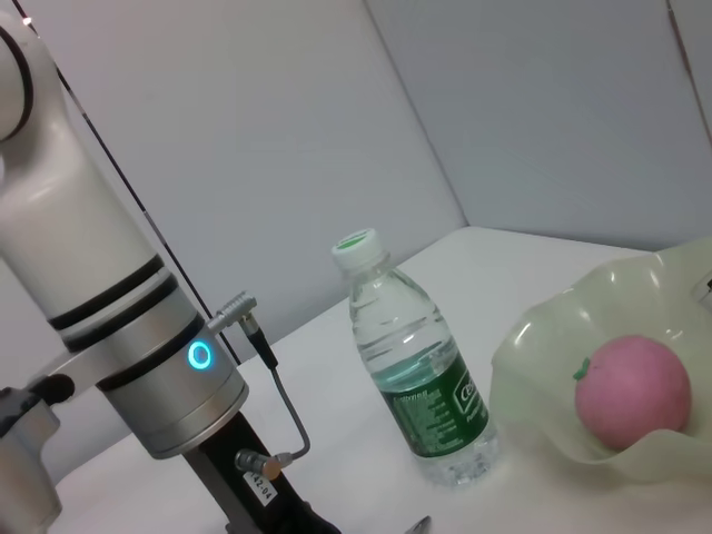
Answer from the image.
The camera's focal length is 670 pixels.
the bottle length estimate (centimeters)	18.0
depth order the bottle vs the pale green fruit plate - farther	pale green fruit plate
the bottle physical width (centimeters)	5.8
